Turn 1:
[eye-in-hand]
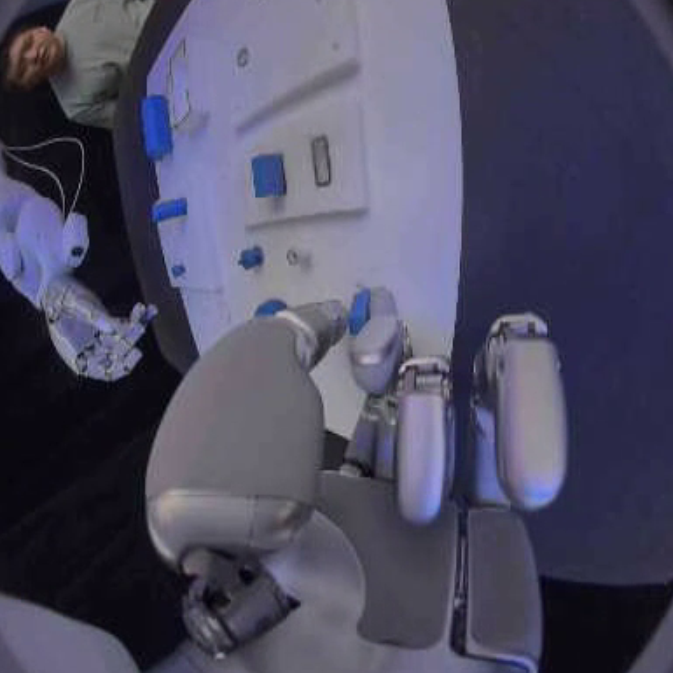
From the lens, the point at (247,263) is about 179 millimetres away.
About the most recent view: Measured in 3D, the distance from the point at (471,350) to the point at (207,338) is 322 millimetres.
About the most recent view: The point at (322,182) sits 126 millimetres from the camera.
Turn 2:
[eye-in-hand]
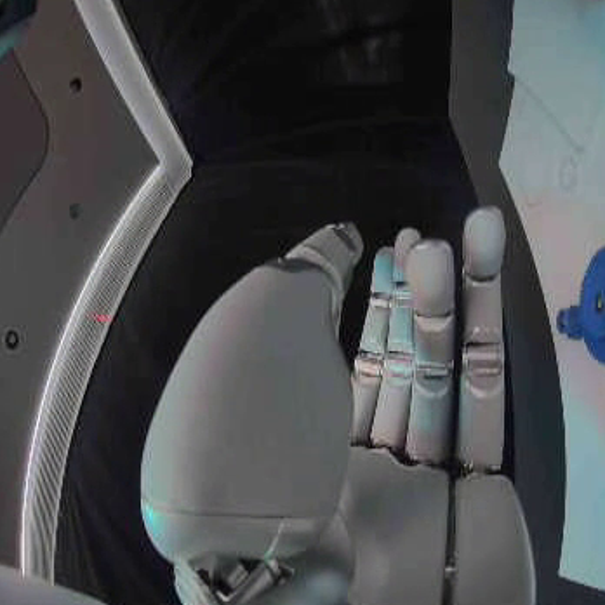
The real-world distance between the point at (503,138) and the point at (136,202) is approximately 1741 millimetres.
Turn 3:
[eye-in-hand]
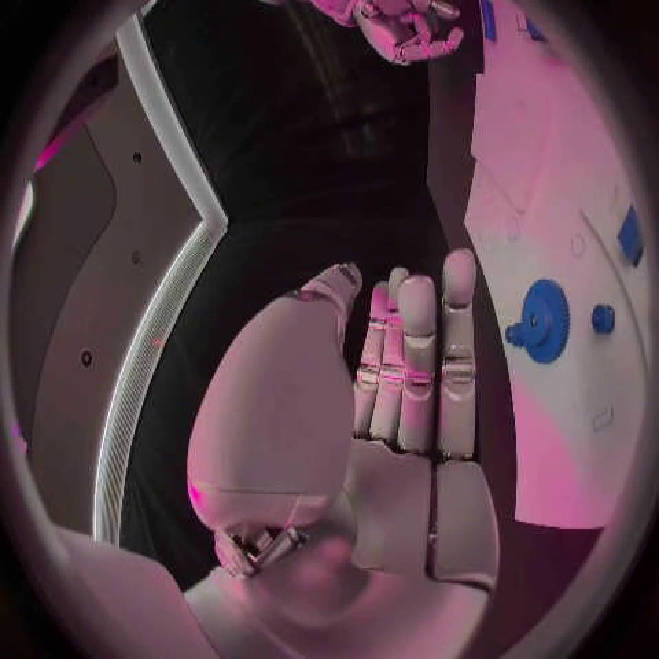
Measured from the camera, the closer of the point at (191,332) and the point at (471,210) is the point at (471,210).
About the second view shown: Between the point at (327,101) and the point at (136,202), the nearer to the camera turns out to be the point at (327,101).
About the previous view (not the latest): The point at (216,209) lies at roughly 1186 millimetres from the camera.
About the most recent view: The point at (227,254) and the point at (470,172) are 1496 millimetres apart.
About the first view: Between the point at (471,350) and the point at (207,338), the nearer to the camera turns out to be the point at (471,350).
